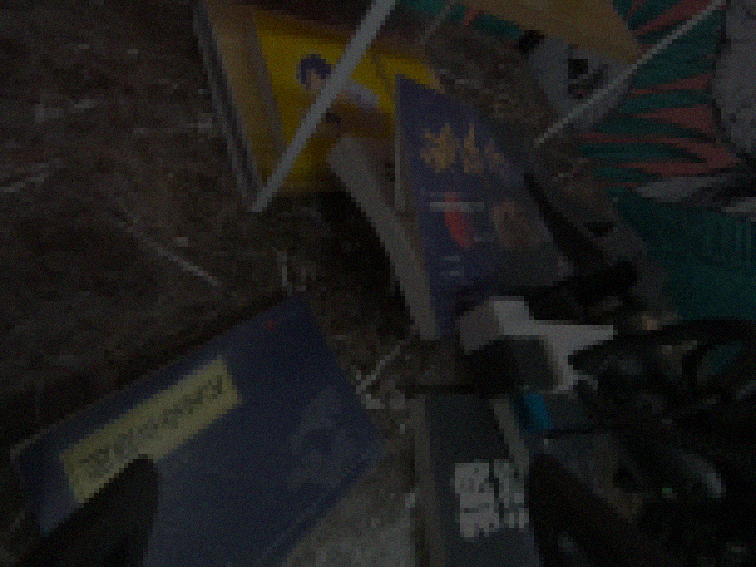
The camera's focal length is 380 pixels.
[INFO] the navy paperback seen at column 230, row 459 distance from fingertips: 16.7 cm.
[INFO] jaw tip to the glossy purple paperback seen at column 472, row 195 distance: 22.3 cm.
